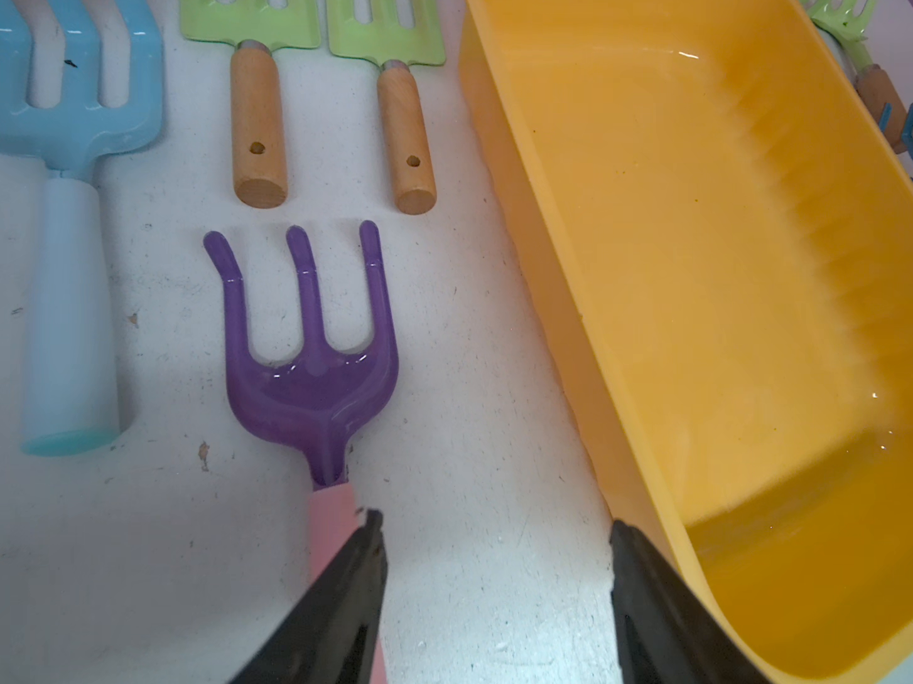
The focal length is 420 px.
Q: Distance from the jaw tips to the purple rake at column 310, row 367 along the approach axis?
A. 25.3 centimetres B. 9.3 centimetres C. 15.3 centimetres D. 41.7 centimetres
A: B
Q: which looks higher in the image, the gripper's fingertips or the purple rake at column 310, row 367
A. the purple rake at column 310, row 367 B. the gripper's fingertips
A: A
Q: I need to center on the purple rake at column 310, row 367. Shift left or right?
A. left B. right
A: A
